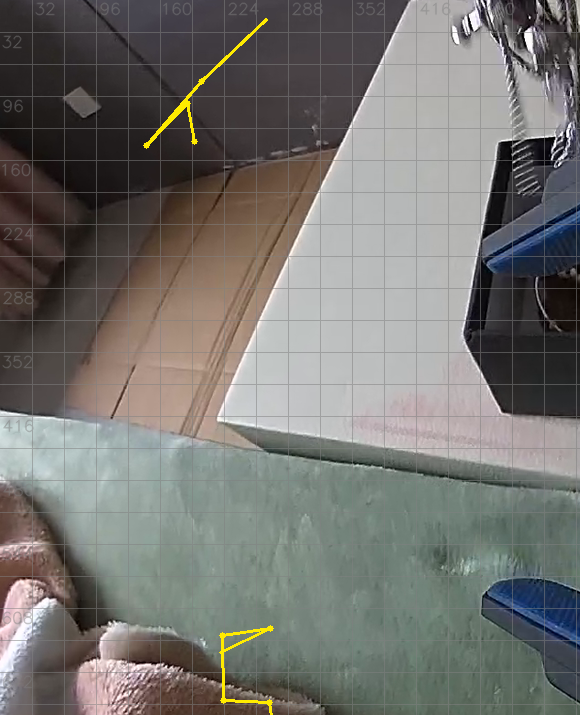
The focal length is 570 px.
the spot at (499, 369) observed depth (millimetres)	189
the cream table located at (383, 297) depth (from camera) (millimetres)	290
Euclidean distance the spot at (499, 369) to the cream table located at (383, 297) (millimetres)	110
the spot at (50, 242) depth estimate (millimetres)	1558
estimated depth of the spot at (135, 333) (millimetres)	1255
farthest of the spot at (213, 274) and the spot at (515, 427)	spot at (213, 274)
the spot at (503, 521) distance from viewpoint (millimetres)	200
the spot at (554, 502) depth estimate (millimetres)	192
